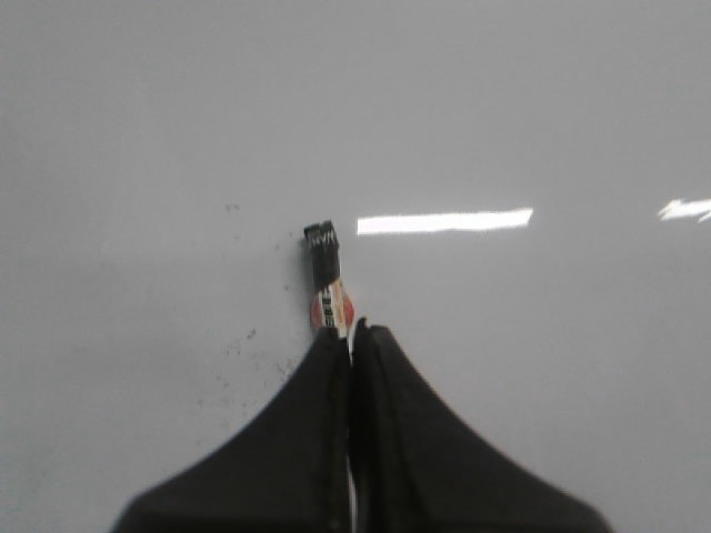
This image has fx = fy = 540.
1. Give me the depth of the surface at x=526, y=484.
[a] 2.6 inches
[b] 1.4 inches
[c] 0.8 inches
[a]
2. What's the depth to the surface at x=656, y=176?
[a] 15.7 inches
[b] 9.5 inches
[a]
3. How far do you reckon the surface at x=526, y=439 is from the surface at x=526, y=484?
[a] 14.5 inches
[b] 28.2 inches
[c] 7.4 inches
[a]
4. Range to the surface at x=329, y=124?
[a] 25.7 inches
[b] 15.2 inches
[b]
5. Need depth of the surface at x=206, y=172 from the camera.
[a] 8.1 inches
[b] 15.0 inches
[b]
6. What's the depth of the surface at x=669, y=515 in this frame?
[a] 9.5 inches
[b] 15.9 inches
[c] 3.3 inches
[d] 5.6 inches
[b]
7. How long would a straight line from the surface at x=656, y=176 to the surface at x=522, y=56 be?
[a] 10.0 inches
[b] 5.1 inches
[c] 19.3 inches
[b]
